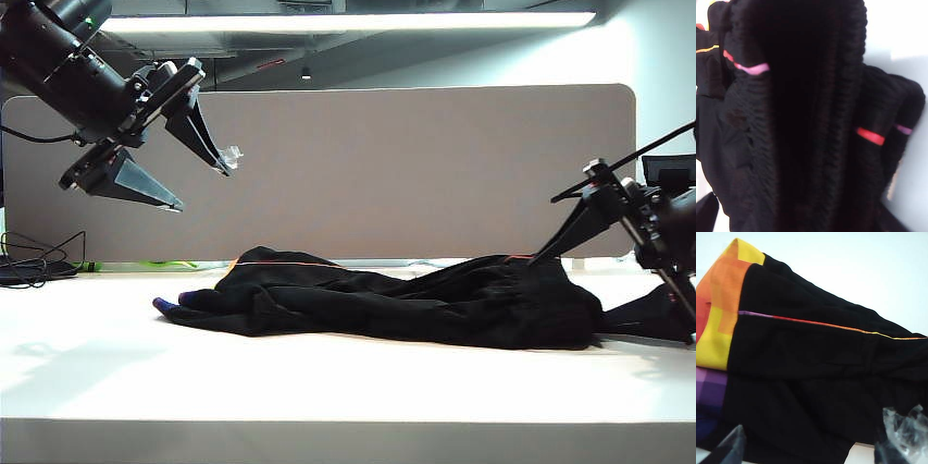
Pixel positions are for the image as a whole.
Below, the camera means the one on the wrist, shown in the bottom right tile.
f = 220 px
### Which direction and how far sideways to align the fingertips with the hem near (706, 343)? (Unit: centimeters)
Left 10.4 centimeters

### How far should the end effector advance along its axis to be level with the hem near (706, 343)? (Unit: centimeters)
Approx. 11.3 centimeters

